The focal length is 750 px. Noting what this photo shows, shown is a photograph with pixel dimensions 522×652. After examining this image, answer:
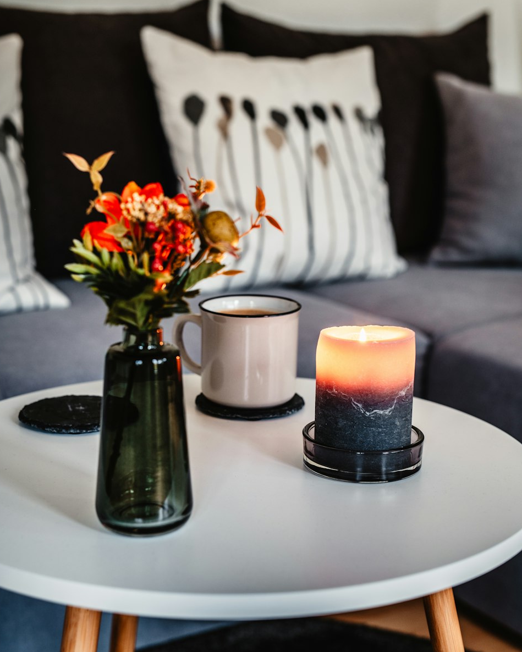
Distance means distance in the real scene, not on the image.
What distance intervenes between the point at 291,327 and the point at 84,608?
0.34m

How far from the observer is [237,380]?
79 cm

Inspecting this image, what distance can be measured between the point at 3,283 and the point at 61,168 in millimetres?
341

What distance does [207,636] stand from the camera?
1.19 m

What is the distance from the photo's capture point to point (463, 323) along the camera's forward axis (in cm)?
137

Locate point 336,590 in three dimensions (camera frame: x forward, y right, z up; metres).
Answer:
(0.49, 0.05, -0.17)

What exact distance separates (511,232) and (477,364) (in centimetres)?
74

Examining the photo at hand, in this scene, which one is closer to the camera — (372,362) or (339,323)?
(372,362)

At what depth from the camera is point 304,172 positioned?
5.31 feet

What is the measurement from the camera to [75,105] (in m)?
1.58

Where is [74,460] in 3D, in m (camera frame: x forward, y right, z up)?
(0.70, -0.17, -0.12)

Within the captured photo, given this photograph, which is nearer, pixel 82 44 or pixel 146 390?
pixel 146 390

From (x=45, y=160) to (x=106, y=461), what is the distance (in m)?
1.15

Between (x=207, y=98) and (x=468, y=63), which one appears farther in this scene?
(x=468, y=63)

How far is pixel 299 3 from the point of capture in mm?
2115

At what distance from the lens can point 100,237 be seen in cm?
53

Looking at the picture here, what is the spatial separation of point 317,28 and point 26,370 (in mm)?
1489

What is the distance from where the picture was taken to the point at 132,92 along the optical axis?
1.65m

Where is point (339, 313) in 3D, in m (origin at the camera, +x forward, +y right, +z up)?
(1.43, 0.15, 0.02)

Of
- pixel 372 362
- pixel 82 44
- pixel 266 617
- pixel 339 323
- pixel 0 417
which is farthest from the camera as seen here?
pixel 82 44

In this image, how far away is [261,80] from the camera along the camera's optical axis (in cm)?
162

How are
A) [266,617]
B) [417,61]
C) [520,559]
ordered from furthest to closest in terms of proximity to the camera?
1. [417,61]
2. [520,559]
3. [266,617]

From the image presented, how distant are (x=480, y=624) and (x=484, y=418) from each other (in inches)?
13.3
